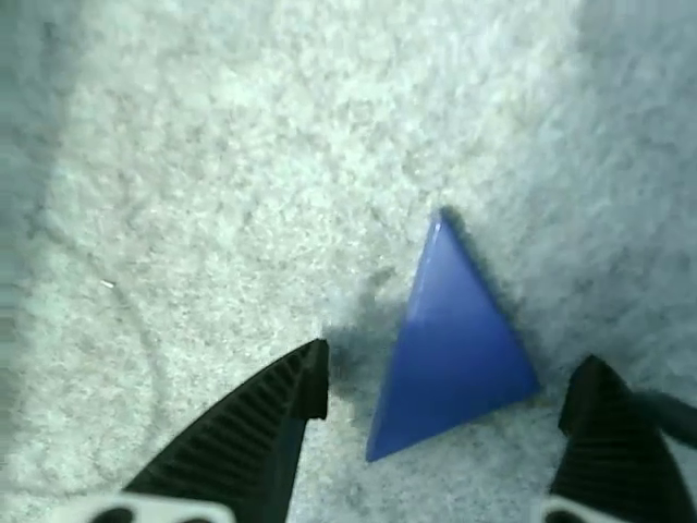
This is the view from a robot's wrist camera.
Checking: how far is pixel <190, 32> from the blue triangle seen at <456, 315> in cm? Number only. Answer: 8.3
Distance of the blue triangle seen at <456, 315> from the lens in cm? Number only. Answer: 11.0
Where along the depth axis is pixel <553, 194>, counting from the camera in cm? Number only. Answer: 10.7
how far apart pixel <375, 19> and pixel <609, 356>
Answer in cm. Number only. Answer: 9.4
